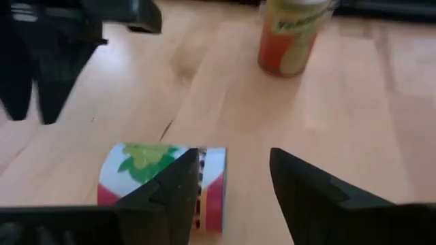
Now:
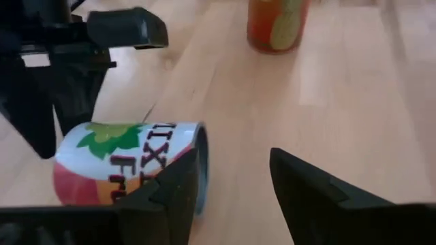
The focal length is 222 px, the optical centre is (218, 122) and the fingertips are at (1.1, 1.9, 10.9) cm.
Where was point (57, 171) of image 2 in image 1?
[101, 193]
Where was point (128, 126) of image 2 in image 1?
[162, 152]
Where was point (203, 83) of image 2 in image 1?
[217, 103]
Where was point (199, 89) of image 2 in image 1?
[213, 109]
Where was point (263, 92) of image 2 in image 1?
[272, 114]
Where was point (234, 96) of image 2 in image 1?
[246, 117]
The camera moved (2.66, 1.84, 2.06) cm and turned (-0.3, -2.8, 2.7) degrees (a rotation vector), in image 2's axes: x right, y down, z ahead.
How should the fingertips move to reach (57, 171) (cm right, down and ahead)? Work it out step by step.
Same point in image 1: (101, 193)
Lens distortion: small
Corrected for the turn = (101, 193) rotated by (0.3, 2.8, -2.7) degrees = (118, 195)
Disparity in x = 118 - 57 = 61 px
Pixels from centre = 118 - 218 = -100 px
Depth = (focal length * move right - pixels from centre * move ahead) / disparity = (222 * 2.66 - (-100) * 2.06) / 61 = (590.52 - (-206)) / 61 = 796.52 / 61 = 13.1 cm
Right of the camera = (x - centre x) * depth / focal length = (57 - 218) * 13.1 / 222 = -9.5 cm
Down from the camera = (y - centre y) * depth / focal length = (171 - 122) * 13.1 / 222 = 2.9 cm
Offset = (right, down, depth) - fingertips = (-9.5, 2.9, 13.1) - (1.1, 1.9, 10.9) = (-10.6, 1.0, 2.2) cm
If I closed now, would that point be between the fingertips? no
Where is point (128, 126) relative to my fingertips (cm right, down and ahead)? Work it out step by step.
Same point in image 1: (162, 152)
Lens distortion: small
Corrected for the turn = (162, 152) rotated by (0.3, 2.8, -2.7) degrees = (175, 153)
Disparity in x = 175 - 128 = 47 px
Pixels from centre = 175 - 218 = -43 px
Depth = (focal length * move right - pixels from centre * move ahead) / disparity = (222 * 2.66 - (-43) * 2.06) / 47 = (590.52 - (-88.58)) / 47 = 679.1 / 47 = 14.4 cm
Right of the camera = (x - centre x) * depth / focal length = (128 - 218) * 14.4 / 222 = -5.8 cm
Down from the camera = (y - centre y) * depth / focal length = (126 - 122) * 14.4 / 222 = 0.3 cm
Offset = (right, down, depth) - fingertips = (-5.8, 0.3, 14.4) - (1.1, 1.9, 10.9) = (-6.9, -1.6, 3.5) cm
If I closed now, would that point be between the fingertips? no
